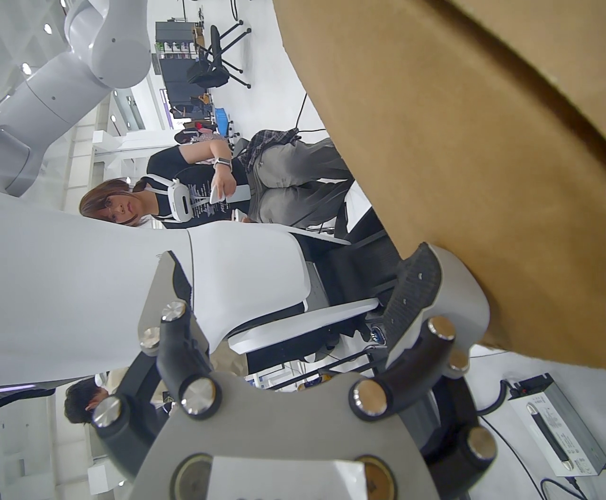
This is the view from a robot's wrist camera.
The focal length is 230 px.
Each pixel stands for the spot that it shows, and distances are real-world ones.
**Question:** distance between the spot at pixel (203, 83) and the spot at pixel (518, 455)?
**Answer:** Just about 4.201 m.

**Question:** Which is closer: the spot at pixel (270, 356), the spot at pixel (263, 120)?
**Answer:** Pretty sure it's the spot at pixel (270, 356).

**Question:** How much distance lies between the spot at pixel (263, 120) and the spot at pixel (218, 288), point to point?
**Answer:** 2.896 m or so.

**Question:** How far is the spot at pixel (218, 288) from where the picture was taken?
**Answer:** It's 0.324 m away.

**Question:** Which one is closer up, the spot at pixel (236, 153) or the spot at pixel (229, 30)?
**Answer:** The spot at pixel (236, 153) is the nearer one.

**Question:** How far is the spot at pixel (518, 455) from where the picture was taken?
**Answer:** Roughly 0.665 m.

